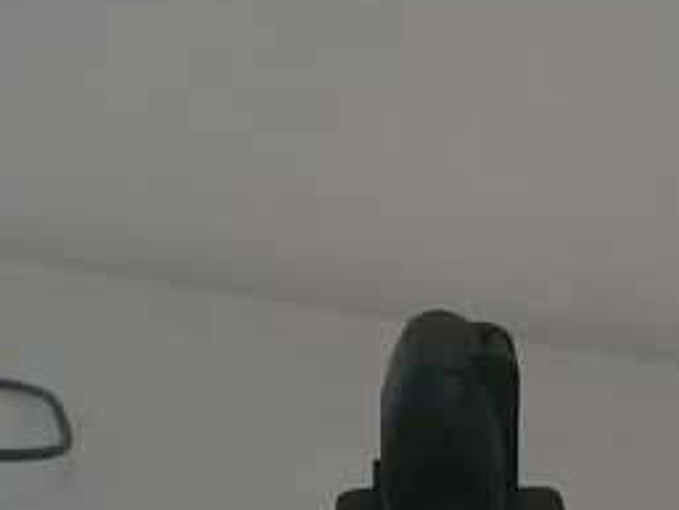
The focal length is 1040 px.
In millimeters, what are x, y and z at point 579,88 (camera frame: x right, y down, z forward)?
(133, -91, 569)

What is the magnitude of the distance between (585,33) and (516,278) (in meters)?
0.15

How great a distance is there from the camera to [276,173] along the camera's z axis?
2.137ft

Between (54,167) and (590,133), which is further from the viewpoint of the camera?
(54,167)

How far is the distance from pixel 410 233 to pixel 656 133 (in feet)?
0.52

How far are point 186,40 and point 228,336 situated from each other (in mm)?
179

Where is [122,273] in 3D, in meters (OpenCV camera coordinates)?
(-0.145, 0.013, 0.711)

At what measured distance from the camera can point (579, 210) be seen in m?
0.60

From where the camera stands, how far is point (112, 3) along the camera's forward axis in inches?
25.24

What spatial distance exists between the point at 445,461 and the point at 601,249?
0.47 meters

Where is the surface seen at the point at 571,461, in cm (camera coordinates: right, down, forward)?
(11.5, 10.1, 50.1)

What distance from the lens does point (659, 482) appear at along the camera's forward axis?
1.598 feet

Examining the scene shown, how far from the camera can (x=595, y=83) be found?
22.24 inches

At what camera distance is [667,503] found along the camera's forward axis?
1.557 feet

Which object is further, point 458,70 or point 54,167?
point 54,167

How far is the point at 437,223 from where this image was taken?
63.0 centimetres

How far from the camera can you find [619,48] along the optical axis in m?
0.55

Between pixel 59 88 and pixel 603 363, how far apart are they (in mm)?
380

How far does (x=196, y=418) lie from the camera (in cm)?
53.6

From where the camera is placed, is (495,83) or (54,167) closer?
(495,83)

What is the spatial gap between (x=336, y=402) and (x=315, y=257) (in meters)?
0.14
